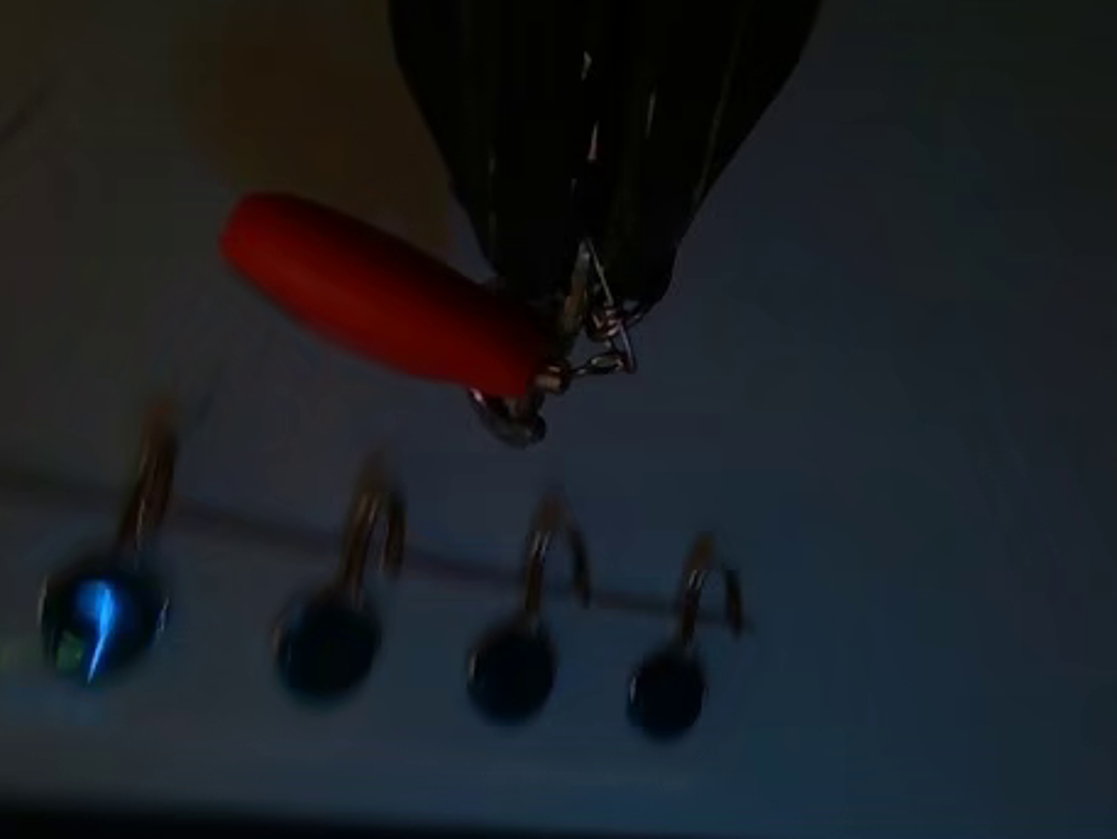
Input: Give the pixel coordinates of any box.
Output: The camera can't see the box from here.
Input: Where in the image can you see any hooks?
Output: (333, 612)
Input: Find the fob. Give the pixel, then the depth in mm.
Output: (377, 294), 112 mm
